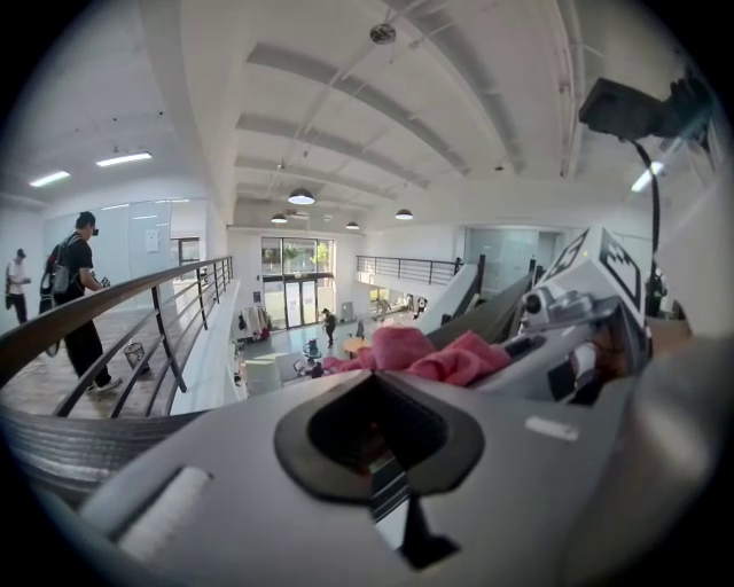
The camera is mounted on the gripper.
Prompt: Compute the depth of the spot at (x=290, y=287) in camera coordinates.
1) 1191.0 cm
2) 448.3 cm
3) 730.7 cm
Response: 3)

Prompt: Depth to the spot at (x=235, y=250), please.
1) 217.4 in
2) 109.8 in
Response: 1)

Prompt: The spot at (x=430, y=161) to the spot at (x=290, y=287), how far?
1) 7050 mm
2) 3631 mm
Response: 1)

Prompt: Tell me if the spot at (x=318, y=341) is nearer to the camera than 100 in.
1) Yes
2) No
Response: 2)

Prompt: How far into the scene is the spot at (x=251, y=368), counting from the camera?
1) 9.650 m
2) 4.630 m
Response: 2)

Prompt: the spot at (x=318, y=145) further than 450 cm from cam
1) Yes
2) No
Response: 2)

